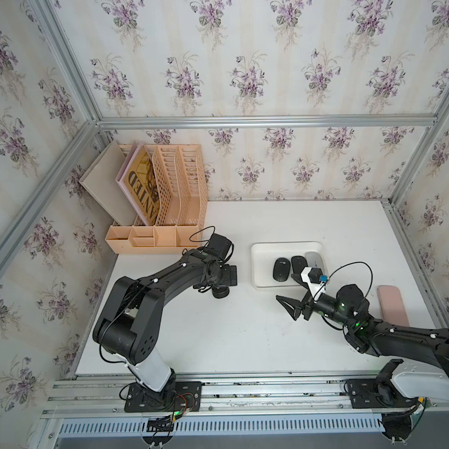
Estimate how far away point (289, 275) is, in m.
0.973
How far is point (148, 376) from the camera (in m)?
0.563
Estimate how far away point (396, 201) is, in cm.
124.8
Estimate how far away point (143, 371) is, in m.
0.539
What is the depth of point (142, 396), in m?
0.686
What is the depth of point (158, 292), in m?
0.480
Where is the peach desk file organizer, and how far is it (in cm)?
(154, 198), 106.6 cm
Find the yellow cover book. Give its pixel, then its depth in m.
(139, 180), 0.966 m
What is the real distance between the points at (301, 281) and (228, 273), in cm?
22.5
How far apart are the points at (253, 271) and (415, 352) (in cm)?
57.7
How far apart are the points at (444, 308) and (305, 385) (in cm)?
58.2
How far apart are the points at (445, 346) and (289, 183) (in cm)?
86.0
